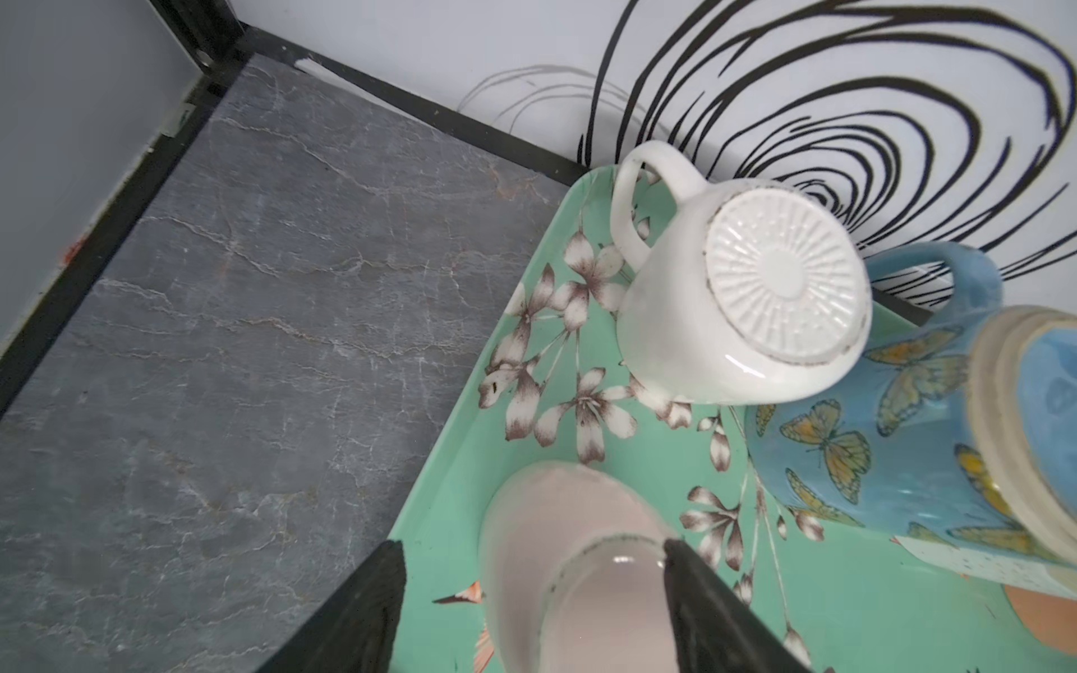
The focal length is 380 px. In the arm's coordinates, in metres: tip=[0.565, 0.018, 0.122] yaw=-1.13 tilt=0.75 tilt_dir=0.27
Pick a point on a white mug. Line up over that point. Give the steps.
White mug: at (727, 304)
Where the gripper would land: (502, 502)
Error right in the picture ≈ 0.078 m
Error up in the picture ≈ 0.075 m
Picture right, in the arm's axes = (cos(yaw), sin(yaw)) = (cos(-1.13), sin(-1.13)) = (0.427, -0.904)
Picture up, in the arm's axes = (-sin(yaw), cos(yaw)) = (0.904, 0.427)
Move = error right * picture right + error up * picture up = 0.078 * (0.427, -0.904) + 0.075 * (0.904, 0.427) = (0.101, -0.038) m
Target = tip + move = (0.565, 0.018) + (0.101, -0.038) = (0.666, -0.020) m
Length of the move = sqrt(0.101^2 + (-0.038)^2) = 0.108 m
Already lined up (within 0.02 m)? 0.108 >= 0.02, so no
